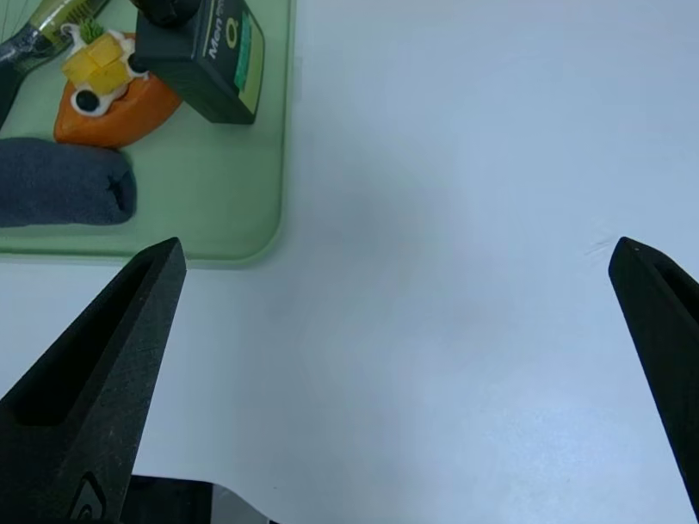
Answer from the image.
Q1. Estimate how far from the lens the tray at 223,208 is. Roughly is fine.
A1. 15 inches

Q2. Depth estimate for the point at 506,67, please. Roughly is fine.
A2. 14 inches

Q3. Quick one: depth of the point at 572,6? Roughly is fine.
A3. 14 inches

Q4. How far off is the point at 294,93 from whoever took this picture? Roughly is fine.
A4. 15 inches

Q5. Give the depth of the point at 219,246 relative to the camera. Roughly is fine.
A5. 15 inches

Q6. Which of the point at 102,447 and the point at 287,453 is the camera farther from?
A6. the point at 287,453

Q7. How far off is the point at 184,181 from whoever took this picture? Roughly is fine.
A7. 15 inches

Q8. Can you estimate how far the tray at 223,208 is from the point at 102,447? Roughly is fine.
A8. 12 inches

